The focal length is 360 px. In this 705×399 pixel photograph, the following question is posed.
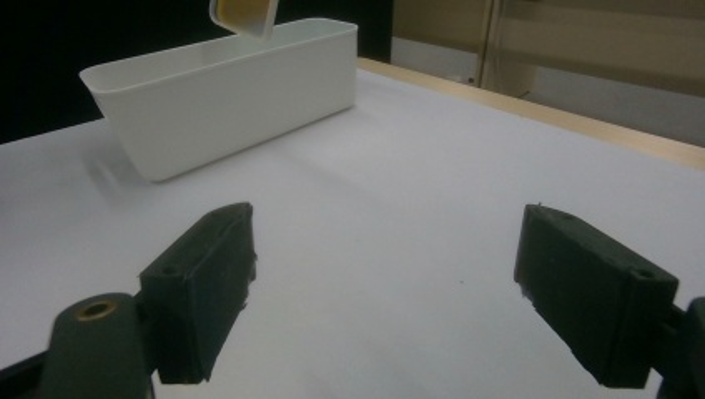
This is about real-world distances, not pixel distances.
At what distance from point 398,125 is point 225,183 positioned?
19.6 cm

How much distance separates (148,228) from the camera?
0.942 ft

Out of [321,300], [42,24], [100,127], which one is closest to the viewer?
[321,300]

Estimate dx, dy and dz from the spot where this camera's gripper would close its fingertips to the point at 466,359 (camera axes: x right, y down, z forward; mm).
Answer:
(52, 77, 79)

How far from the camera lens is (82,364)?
0.048 meters

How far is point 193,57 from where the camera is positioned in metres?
0.388

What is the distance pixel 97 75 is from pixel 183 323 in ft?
1.214

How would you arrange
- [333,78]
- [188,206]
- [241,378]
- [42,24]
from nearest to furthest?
[241,378]
[188,206]
[333,78]
[42,24]

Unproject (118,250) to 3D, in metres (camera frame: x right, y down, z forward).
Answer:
(-0.175, 0.038, 0.270)

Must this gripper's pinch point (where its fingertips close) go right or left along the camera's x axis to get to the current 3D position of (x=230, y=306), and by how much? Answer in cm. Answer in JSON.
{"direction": "left", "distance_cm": 3.5}

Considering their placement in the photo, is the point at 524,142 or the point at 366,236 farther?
the point at 524,142

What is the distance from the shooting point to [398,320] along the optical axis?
21.3cm

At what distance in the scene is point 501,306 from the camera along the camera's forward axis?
0.216 metres

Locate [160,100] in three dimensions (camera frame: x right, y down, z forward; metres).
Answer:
(-0.160, -0.084, 0.301)

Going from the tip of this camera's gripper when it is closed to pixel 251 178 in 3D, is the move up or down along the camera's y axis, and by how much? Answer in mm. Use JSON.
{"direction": "up", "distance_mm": 28}

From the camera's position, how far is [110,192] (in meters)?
0.329

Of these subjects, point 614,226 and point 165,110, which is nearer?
point 614,226

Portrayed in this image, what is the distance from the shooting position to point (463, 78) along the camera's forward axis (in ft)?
6.601

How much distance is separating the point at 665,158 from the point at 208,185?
1.475ft

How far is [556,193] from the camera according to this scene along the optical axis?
298 mm

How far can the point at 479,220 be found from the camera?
0.277m

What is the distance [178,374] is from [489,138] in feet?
1.206

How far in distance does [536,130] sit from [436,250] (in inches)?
8.63

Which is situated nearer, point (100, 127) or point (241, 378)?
point (241, 378)

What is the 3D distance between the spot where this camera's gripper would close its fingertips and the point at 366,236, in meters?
0.158

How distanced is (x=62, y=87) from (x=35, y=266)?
0.555 m

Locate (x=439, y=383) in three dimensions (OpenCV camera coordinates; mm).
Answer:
(45, 93, 183)
